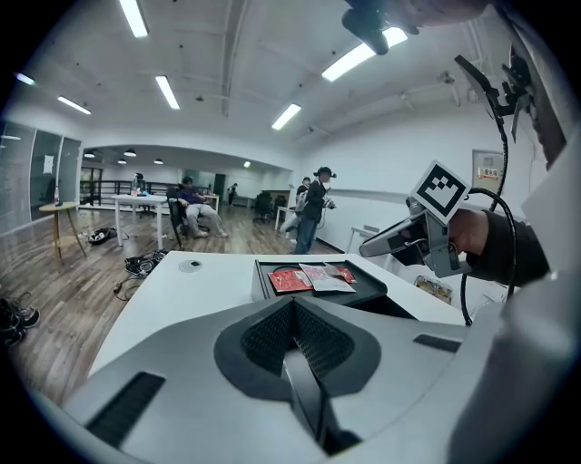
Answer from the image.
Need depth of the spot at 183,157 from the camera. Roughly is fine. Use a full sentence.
In camera coordinates, the spot at 183,157 has a depth of 134 inches.
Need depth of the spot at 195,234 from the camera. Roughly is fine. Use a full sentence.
In camera coordinates, the spot at 195,234 has a depth of 90 inches.
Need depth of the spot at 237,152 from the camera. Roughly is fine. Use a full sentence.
In camera coordinates, the spot at 237,152 has a depth of 141 inches.
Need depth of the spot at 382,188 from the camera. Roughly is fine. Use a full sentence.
In camera coordinates, the spot at 382,188 has a depth of 83 inches.
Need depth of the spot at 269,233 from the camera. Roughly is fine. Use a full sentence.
In camera coordinates, the spot at 269,233 has a depth of 140 inches.
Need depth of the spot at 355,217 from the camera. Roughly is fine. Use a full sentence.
In camera coordinates, the spot at 355,217 has a depth of 104 inches.
